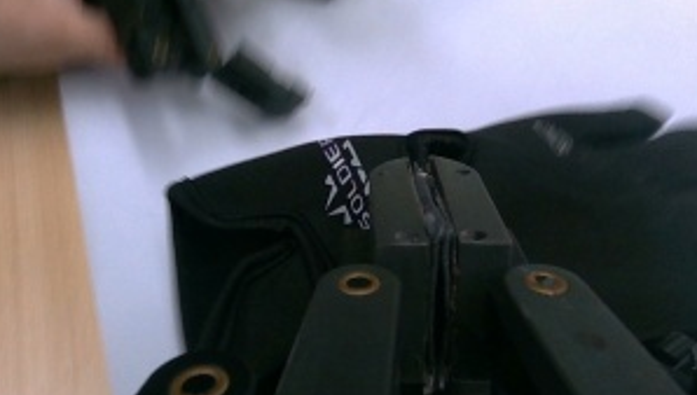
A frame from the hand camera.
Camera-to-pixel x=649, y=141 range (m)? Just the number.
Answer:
0.225
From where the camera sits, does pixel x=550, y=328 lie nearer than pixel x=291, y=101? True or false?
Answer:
true
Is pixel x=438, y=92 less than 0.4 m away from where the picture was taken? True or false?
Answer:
true
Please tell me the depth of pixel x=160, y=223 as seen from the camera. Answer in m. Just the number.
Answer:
0.228
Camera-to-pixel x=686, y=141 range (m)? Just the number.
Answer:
0.225
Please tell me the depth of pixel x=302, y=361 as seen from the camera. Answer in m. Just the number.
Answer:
0.059
